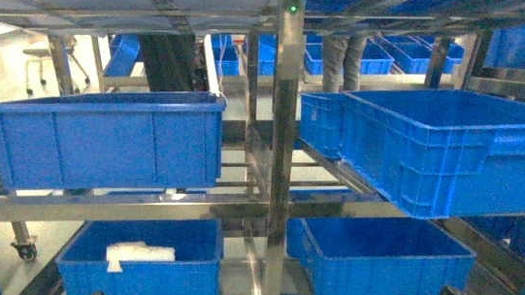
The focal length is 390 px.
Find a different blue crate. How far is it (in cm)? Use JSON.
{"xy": [179, 287], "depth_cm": 103.4}
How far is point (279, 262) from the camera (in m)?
0.86
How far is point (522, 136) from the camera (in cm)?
62.7
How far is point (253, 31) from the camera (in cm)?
118.0
